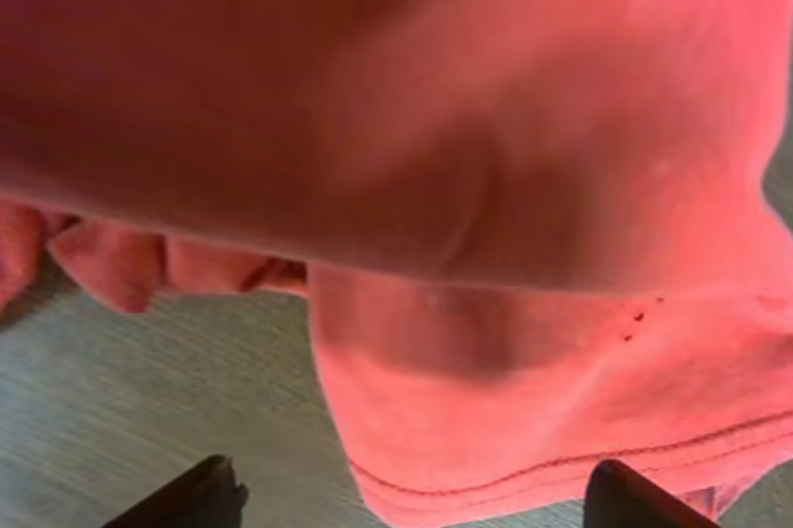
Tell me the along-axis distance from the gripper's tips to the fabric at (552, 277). 6.9 centimetres
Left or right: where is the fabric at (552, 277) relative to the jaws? Right
